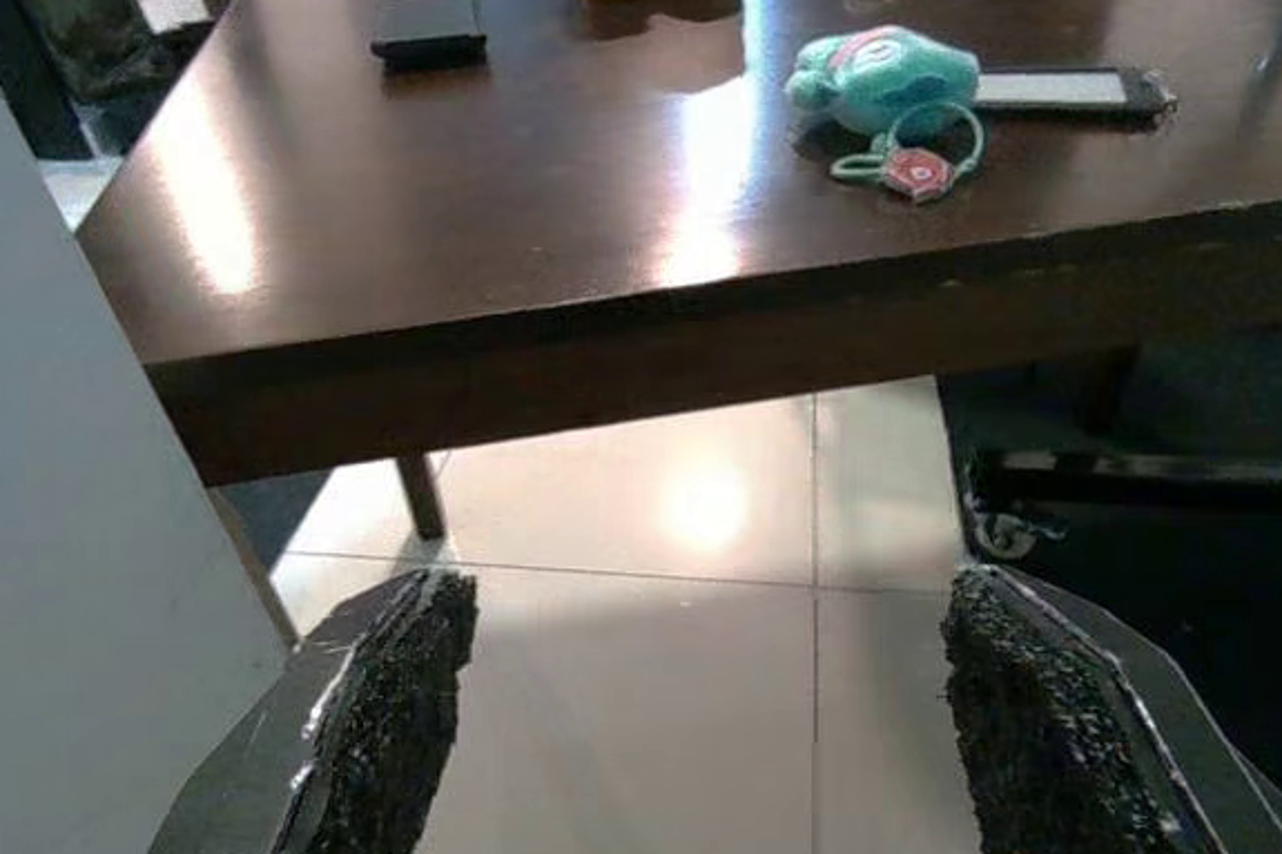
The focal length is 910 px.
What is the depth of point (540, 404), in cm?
39.4
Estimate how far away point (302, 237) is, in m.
0.436
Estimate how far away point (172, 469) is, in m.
0.345
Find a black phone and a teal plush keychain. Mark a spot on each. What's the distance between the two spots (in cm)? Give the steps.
Black phone: at (422, 30), depth ≈ 62.5 cm
Teal plush keychain: at (888, 81), depth ≈ 42.0 cm
Difference in the image plane ≈ 29.0 cm
Depth difference = 62.5 − 42.0 = 20.5 cm
Total distance = √(difference in the image plane² + depth difference²) = √(29.0² + 20.5²) = 35.5 cm
